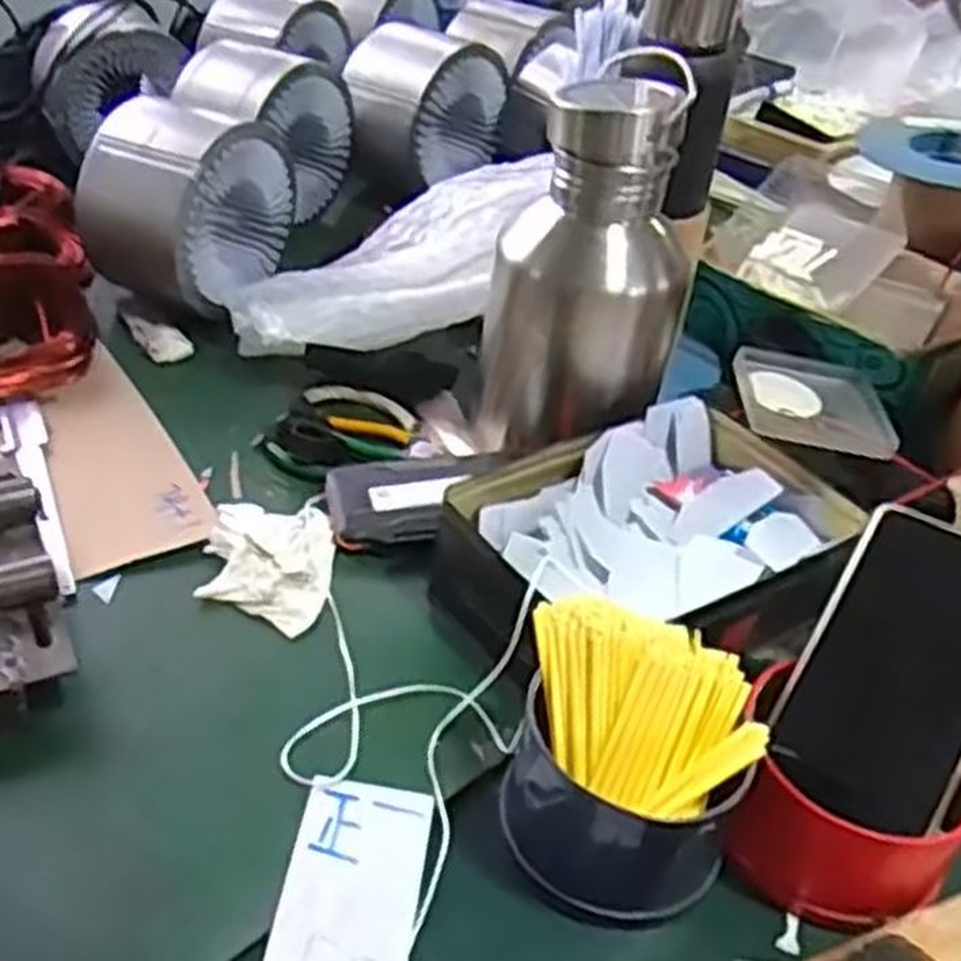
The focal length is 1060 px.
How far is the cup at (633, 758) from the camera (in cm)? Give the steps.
Edge pixels: (609, 600), (609, 920)
Real size ≈ 14.0 cm
Size in pixels = 920 − 600 = 320 px
Distance from the camera = focal length × real size / size in pixels = 1060 × 14.0 / 320 = 46.4 cm
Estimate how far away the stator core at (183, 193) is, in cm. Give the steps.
Edge pixels: (183, 106), (183, 312)
Real size ≈ 16.9 cm
Size in pixels = 312 − 106 = 206 px
Distance from the camera = focal length × real size / size in pixels = 1060 × 16.9 / 206 = 87.0 cm
